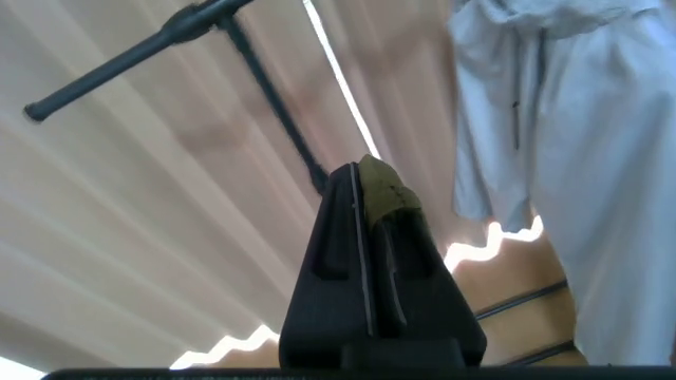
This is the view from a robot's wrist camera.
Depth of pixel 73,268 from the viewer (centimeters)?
The distance between the lens and pixel 73,268 is 103.1 cm.
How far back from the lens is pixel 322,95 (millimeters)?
The camera is separated from pixel 322,95 by 804 mm.
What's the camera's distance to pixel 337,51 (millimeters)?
In this image, the depth of pixel 337,51 is roughly 717 mm.
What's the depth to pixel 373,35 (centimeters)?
From the viewpoint of this photo, pixel 373,35 is 75.6 cm away.
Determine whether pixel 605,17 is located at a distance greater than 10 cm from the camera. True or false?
true
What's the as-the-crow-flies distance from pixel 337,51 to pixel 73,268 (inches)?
The estimated distance from pixel 73,268 to pixel 337,51 is 39.4 in.
